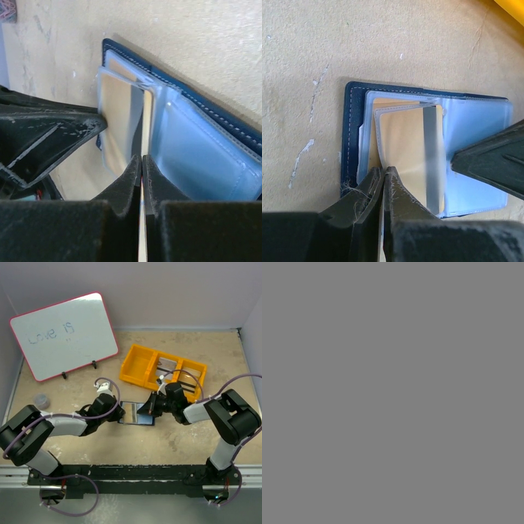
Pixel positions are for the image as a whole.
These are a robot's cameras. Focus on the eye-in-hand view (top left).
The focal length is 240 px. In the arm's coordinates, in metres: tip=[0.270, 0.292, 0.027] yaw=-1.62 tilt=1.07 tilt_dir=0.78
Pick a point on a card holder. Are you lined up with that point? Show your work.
Card holder: at (258, 147)
Where the gripper would land, going straight down: (163, 153)
Offset right in the picture ≈ 0.066 m
Offset up in the picture ≈ 0.022 m
Picture right, in the arm's axes = (cos(yaw), sin(yaw)) = (cos(-1.62), sin(-1.62)) = (-0.049, -0.999)
Picture up, in the arm's axes = (-sin(yaw), cos(yaw)) = (0.999, -0.049)
Move = offset right × picture right + offset up × picture up = 0.066 × (-0.049, -0.999) + 0.022 × (0.999, -0.049) = (0.019, -0.067) m
New position = tip + move = (0.270, 0.292) + (0.019, -0.067) = (0.289, 0.225) m
Length of the move = √(0.019² + (-0.067)²) = 0.070 m
Lined up (within 0.02 m)? 0.070 ≥ 0.02, so no
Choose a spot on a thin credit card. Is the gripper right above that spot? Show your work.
Thin credit card: at (147, 117)
Where the gripper would land, going straight down: (163, 153)
Offset right in the picture ≈ -0.001 m
Offset up in the picture ≈ 0.026 m
Picture right, in the arm's axes = (cos(yaw), sin(yaw)) = (cos(-1.62), sin(-1.62)) = (-0.049, -0.999)
Picture up, in the arm's axes = (-sin(yaw), cos(yaw)) = (0.999, -0.049)
Move = offset right × picture right + offset up × picture up = -0.001 × (-0.049, -0.999) + 0.026 × (0.999, -0.049) = (0.026, 0.000) m
New position = tip + move = (0.270, 0.292) + (0.026, 0.000) = (0.296, 0.292) m
Length of the move = √(0.026² + 0.000²) = 0.026 m
Lined up (within 0.02 m)? 0.026 ≥ 0.02, so no
